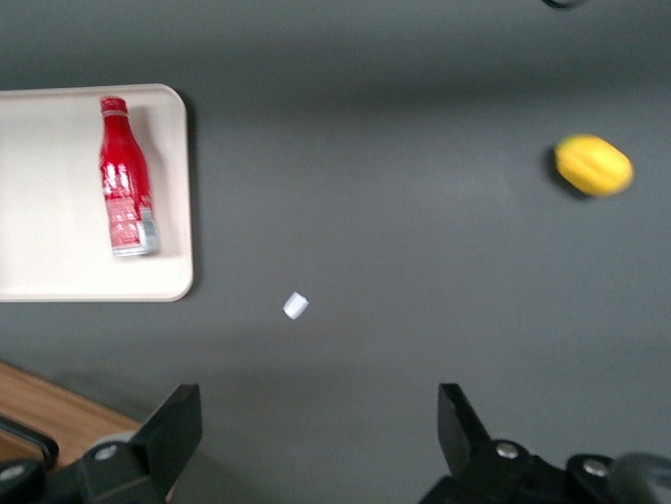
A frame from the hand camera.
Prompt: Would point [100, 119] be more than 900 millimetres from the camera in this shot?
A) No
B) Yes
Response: A

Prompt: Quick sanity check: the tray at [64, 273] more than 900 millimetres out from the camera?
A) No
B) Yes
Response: A

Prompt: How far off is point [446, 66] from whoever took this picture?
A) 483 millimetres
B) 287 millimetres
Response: A

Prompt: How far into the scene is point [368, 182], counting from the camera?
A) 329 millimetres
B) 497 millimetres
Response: B

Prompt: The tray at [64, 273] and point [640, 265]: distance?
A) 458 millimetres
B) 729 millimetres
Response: B

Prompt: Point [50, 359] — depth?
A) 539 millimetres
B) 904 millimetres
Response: A

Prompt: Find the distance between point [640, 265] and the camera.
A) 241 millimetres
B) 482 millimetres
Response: B

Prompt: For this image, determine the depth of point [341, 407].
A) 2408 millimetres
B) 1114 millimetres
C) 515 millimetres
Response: C

